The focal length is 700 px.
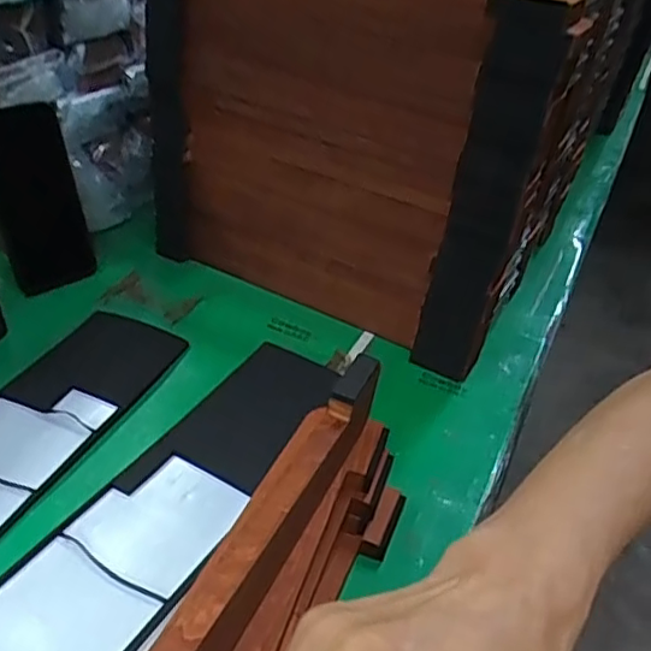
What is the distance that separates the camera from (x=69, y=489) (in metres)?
0.475

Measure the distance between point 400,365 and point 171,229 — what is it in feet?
0.916

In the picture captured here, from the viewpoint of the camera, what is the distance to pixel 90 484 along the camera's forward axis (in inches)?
19.02

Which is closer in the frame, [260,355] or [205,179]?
[260,355]

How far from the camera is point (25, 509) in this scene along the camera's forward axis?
456mm

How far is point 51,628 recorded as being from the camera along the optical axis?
0.388m

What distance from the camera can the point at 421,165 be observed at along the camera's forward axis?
563 millimetres

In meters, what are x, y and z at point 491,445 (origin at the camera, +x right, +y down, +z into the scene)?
(0.133, 0.097, 0.562)

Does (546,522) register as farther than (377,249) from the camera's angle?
No

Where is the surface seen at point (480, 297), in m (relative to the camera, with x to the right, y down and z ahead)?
(0.129, -0.023, 0.590)

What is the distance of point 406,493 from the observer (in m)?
0.503

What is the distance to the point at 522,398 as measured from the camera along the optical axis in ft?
2.019

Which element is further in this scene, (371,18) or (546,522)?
(371,18)

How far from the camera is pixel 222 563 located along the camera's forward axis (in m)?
0.310

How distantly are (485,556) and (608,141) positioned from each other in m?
1.002

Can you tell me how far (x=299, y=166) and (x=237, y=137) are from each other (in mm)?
65

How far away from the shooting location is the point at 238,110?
0.618 m

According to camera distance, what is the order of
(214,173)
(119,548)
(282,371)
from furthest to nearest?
(214,173)
(282,371)
(119,548)

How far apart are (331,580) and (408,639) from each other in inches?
9.81

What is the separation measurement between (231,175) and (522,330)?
319 millimetres

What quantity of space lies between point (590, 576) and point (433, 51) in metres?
0.396

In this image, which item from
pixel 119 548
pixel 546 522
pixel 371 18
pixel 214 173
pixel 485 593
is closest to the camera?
pixel 485 593

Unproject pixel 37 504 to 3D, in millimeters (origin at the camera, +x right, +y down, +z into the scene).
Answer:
(-195, 121, 460)
